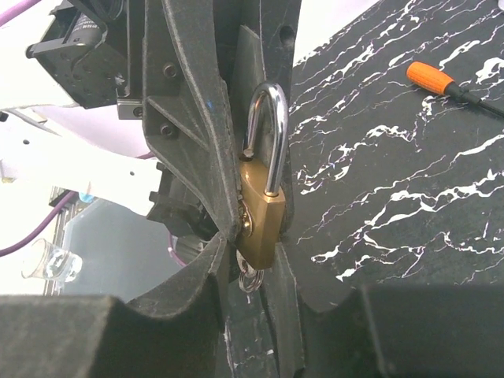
left/right distance from the fingertips to the brass padlock
A rough figure will do. Don't use digits. -> Four millimetres to the right
How far do I shift left or right to line up with the steel shackle? A rough figure will do. Don't use digits. -> Six millimetres to the right
Along the viewing direction, how far away is the brass padlock? A rough figure will do. Don't use digits. -> One hundred fourteen millimetres
How far off is the steel shackle from whoever took this picture? A rough figure will do. Don't use digits. -> One hundred seventeen millimetres
